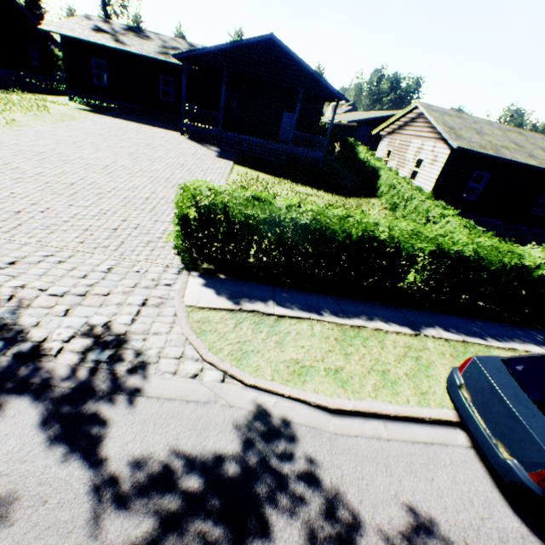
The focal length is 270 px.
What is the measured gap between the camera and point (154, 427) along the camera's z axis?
11.5ft

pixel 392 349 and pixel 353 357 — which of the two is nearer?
pixel 353 357

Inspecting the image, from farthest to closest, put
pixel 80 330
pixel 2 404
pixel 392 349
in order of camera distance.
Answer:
pixel 392 349 → pixel 80 330 → pixel 2 404

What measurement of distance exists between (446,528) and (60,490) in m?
4.36

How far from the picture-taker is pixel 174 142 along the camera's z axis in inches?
671

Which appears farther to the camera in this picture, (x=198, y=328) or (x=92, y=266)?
(x=92, y=266)

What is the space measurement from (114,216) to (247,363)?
21.5 feet

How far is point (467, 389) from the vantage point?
4.24m

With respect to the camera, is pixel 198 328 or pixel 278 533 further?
pixel 198 328

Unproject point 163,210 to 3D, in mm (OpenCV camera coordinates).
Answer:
(-3721, -2099, 9266)

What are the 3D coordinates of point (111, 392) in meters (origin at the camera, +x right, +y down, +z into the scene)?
(-2.24, 1.66, 3.78)

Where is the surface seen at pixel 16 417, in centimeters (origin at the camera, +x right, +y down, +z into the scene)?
(-307, 174, 327)

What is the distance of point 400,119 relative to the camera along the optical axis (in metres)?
21.5

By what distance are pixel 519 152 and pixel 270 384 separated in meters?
20.2

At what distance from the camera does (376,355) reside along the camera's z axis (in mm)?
5473

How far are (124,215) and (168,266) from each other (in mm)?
2969

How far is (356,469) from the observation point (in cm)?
362

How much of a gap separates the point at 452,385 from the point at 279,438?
2.96 metres

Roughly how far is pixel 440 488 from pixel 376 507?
105 centimetres

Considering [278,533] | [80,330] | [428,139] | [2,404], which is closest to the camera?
[278,533]

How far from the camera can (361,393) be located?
4570 millimetres

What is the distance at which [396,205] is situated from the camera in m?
14.8

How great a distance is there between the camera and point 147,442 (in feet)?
11.0
